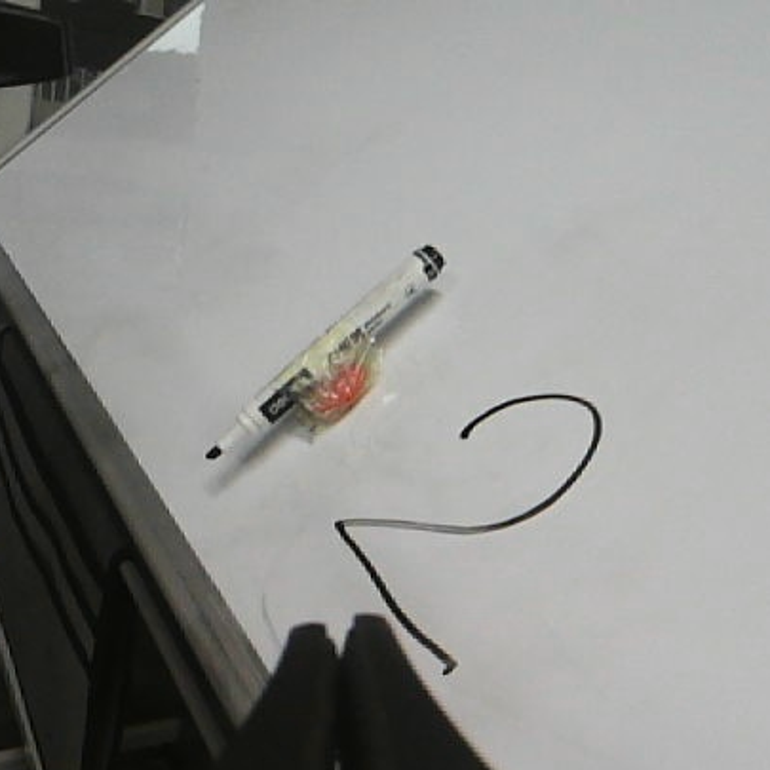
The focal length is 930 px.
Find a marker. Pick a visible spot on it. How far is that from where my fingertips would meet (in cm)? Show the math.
Where the fingertips would meet: at (353, 689), depth ~ 11.7 cm
Marker: at (385, 303), depth ~ 41.5 cm
Forward = object depth - fingertip depth = 41.5 - 11.7 = 29.8 cm
Right of the fingertips ~ 1.6 cm
Down from the fingertips ~ -9.1 cm
Total distance = sqrt(forward**2 + right**2 + down**2) = sqrt(29.8**2 + 1.6**2 + (-9.1)**2) = 31.2 cm
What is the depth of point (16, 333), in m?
0.57
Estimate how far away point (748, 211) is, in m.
0.37
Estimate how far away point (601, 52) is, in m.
0.47
